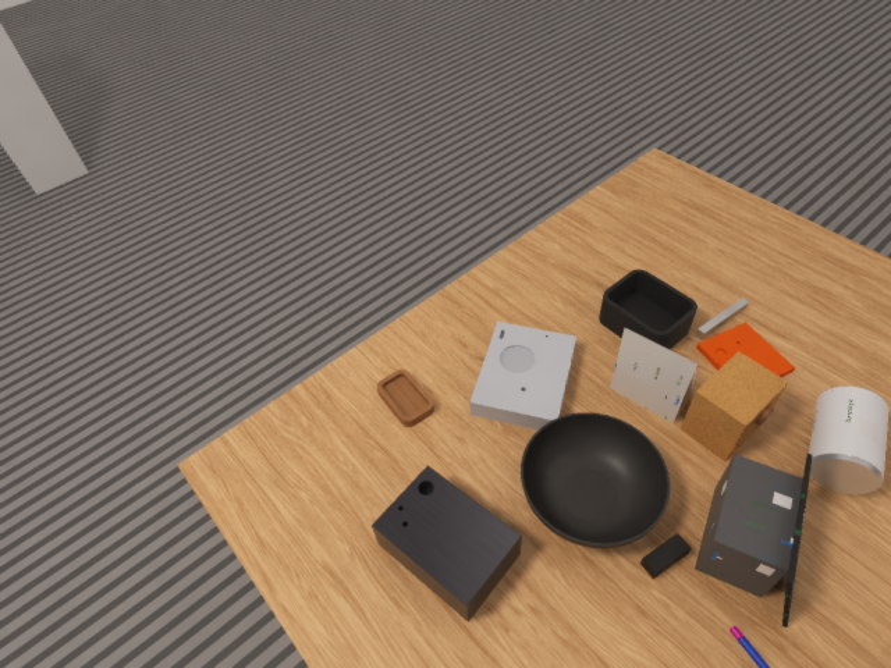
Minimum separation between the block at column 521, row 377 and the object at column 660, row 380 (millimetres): 57
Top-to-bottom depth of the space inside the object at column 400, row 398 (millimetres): 8
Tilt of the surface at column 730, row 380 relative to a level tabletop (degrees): 0
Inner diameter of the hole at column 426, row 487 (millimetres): 18
